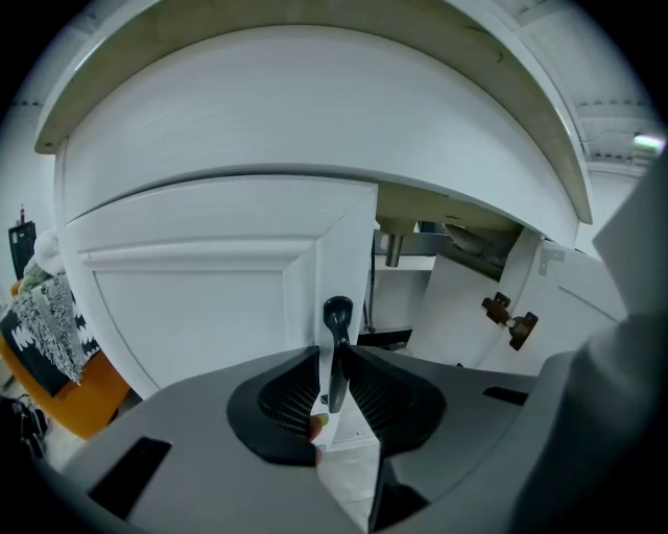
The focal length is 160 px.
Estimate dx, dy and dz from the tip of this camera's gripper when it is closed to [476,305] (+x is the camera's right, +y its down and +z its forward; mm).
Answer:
(276, 18, 135)

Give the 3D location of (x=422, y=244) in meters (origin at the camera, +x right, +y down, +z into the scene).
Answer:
(0.324, -0.089, 0.526)

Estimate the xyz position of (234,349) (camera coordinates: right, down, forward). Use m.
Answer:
(-0.071, 0.058, 0.095)

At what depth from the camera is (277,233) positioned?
0.233ft

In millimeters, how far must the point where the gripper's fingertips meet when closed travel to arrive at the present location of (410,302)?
652

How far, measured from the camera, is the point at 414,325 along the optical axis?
1.496 ft

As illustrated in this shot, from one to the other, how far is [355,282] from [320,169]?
6.7 centimetres

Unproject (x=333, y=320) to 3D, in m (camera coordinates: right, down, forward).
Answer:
(0.000, 0.034, 0.099)

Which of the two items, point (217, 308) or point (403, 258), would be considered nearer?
point (217, 308)

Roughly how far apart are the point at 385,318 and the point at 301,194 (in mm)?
709

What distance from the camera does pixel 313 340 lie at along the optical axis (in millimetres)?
105

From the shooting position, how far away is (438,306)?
0.358 meters

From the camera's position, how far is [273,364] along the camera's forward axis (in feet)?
0.239

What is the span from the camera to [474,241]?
29.4 centimetres

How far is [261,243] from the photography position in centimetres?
7.2

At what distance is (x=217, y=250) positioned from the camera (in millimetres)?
69

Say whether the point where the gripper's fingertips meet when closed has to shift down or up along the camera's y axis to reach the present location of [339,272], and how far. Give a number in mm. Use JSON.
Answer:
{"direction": "up", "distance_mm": 51}

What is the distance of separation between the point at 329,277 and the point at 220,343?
9.1 centimetres

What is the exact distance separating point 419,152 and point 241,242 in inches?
3.89

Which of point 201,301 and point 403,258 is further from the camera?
point 403,258

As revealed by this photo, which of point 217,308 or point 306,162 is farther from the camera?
point 217,308

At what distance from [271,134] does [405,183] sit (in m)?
0.070

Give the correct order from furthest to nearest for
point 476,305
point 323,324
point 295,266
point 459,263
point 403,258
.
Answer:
point 403,258
point 459,263
point 476,305
point 323,324
point 295,266

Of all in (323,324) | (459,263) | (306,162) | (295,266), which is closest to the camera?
(306,162)

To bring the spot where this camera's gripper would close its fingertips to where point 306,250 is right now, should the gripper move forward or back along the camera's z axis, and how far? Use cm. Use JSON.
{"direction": "back", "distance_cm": 3.3}

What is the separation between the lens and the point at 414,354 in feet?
1.421

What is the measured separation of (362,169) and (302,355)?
0.353ft
